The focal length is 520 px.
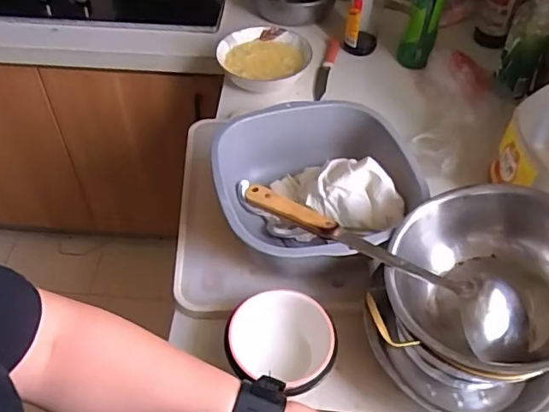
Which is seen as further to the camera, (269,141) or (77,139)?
(77,139)

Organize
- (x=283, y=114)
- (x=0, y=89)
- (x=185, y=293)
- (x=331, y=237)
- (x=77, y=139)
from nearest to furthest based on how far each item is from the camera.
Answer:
(x=331, y=237), (x=185, y=293), (x=283, y=114), (x=0, y=89), (x=77, y=139)

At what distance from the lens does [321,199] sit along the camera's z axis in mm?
700

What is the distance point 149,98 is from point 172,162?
0.225 meters

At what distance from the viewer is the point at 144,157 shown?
133.4 cm

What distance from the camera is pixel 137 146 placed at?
1.303m

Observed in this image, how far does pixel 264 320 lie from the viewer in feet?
2.010

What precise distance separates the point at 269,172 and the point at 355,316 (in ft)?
0.803

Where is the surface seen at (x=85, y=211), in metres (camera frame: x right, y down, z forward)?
(-0.536, 0.015, 1.456)

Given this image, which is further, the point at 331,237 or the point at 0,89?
the point at 0,89

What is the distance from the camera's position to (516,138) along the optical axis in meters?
0.731

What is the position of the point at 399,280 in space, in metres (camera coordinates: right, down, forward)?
(0.140, 0.083, 0.594)

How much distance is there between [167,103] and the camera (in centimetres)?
116.5

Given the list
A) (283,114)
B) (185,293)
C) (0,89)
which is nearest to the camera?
(185,293)

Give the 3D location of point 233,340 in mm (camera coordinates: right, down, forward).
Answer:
(-48, 155, 607)

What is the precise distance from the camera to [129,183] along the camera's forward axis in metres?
1.397

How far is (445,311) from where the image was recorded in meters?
0.630

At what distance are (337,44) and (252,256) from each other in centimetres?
56.3

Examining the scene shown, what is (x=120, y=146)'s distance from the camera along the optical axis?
4.265ft

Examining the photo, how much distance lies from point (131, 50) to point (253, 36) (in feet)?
0.842

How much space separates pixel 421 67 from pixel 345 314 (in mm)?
582

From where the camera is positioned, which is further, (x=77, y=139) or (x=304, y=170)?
(x=77, y=139)

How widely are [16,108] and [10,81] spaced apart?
8.8cm
